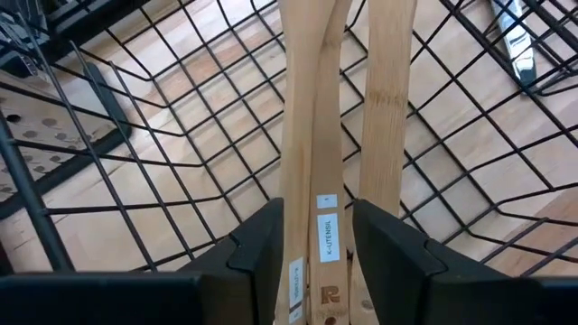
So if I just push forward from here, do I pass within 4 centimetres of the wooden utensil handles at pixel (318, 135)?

Yes

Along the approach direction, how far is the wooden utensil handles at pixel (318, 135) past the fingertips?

Around 0.058 metres

